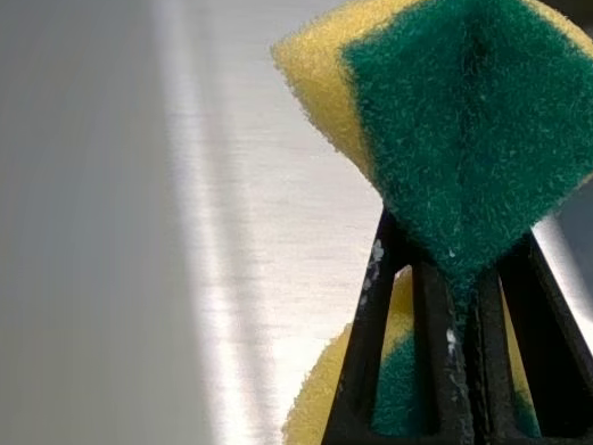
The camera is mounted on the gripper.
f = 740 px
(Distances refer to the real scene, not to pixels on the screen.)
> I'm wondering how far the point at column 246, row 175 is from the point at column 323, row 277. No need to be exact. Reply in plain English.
Looks like 3 inches.
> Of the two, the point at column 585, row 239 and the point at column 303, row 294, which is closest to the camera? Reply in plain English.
It looks like the point at column 303, row 294 is nearer.
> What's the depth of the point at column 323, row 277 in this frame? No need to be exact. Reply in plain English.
It's roughly 15 inches from the lens.
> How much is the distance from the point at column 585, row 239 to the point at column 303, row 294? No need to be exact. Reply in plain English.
About 13 inches apart.
